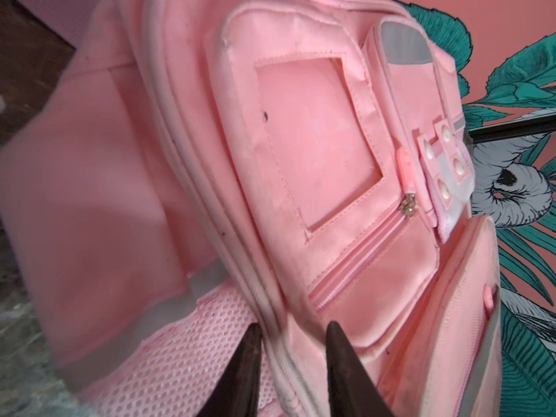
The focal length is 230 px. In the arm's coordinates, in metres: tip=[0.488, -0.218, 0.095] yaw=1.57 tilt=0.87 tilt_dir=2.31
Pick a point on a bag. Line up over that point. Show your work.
Bag: pixel (283, 112)
Where the gripper would land: (285, 333)
Offset right in the picture ~ 0.003 m
Offset up in the picture ~ 0.091 m
Picture right, in the arm's axes = (cos(yaw), sin(yaw)) = (cos(1.57), sin(1.57)) = (0.001, 1.000)
Picture up, in the arm's axes = (-sin(yaw), cos(yaw)) = (-1.000, 0.001)
Move = offset right * picture right + offset up * picture up = 0.003 * (0.001, 1.000) + 0.091 * (-1.000, 0.001) = (-0.091, 0.003) m
Target = tip + move = (0.488, -0.218) + (-0.091, 0.003) = (0.397, -0.215) m
Length of the move = sqrt((-0.091)**2 + 0.003**2) = 0.091 m
Lined up before moving (within 0.02 m)? 0.091 >= 0.02, so no
